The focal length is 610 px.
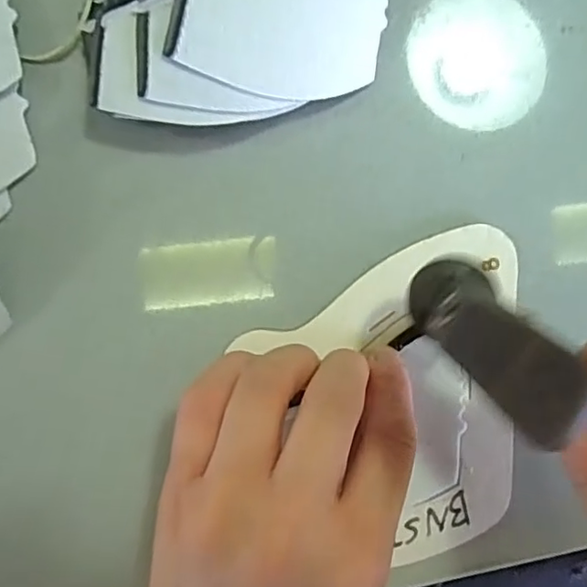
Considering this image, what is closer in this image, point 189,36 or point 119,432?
point 189,36

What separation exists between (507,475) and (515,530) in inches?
0.90

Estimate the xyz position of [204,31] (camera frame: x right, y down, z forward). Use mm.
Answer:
(-29, -90, 210)

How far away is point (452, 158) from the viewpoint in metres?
0.238

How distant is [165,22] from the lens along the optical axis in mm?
211

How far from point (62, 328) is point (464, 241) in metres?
0.156

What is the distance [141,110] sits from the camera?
0.219 metres

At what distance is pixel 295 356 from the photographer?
8.28 inches

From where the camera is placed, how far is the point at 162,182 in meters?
0.239

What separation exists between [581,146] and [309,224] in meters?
0.116

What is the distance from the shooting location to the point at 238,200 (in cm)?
24.2

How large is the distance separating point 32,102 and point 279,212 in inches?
3.86

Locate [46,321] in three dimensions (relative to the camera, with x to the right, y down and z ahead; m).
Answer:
(-0.089, 0.009, 0.242)

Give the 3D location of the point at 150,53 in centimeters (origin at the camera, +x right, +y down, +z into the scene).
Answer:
(-4.7, -8.3, 21.3)

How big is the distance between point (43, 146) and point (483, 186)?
16.9 cm

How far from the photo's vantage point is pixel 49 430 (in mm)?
246

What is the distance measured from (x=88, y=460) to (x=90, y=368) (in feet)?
0.115

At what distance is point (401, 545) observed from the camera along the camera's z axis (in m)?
0.237

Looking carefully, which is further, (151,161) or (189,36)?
(151,161)

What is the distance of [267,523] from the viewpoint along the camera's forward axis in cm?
17.8
